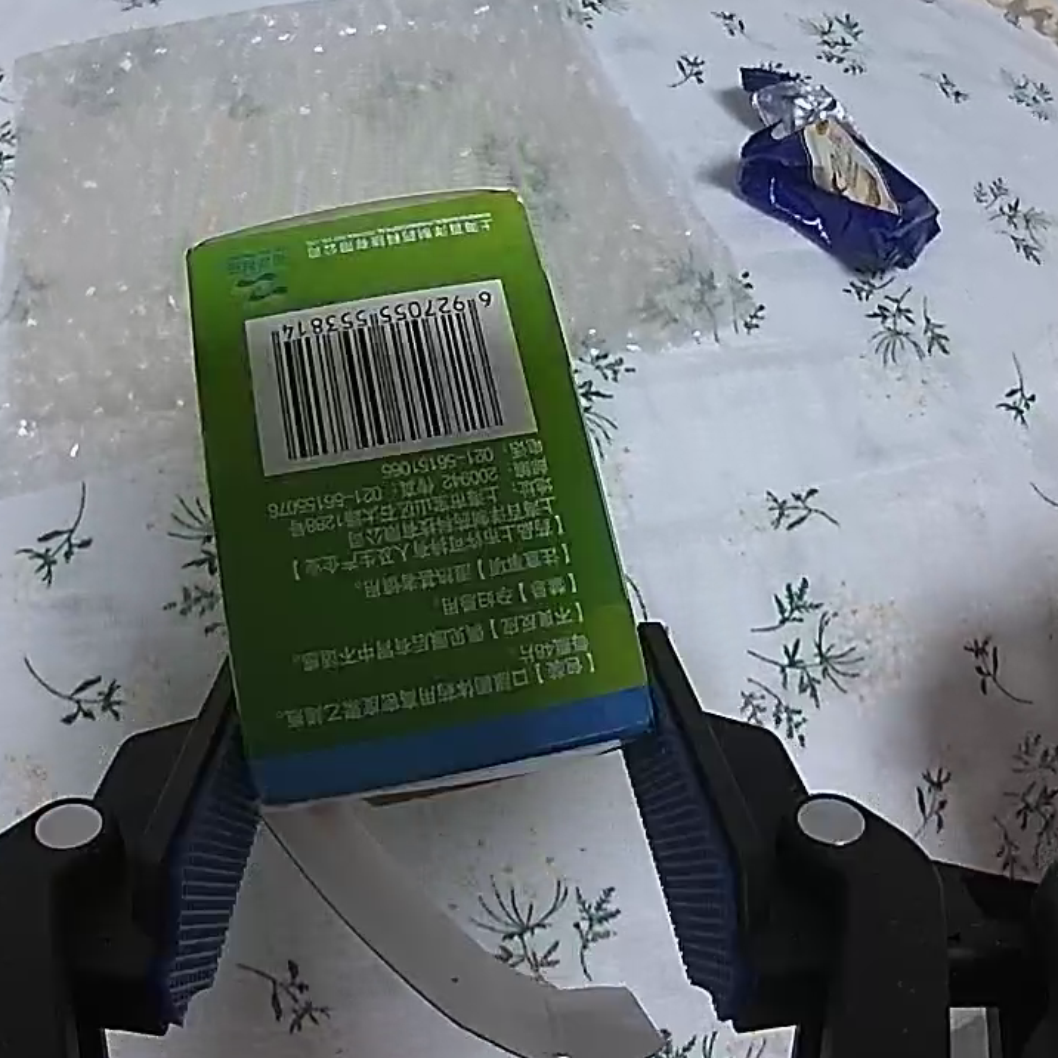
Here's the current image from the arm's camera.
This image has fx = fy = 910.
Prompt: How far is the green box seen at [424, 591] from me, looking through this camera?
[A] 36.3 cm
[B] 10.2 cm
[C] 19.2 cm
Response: B

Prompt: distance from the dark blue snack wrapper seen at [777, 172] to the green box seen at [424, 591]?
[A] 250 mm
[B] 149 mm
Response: A

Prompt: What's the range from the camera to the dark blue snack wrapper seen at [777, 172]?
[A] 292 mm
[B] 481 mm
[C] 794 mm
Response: A

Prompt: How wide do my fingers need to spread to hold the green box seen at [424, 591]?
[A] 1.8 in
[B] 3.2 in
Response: A

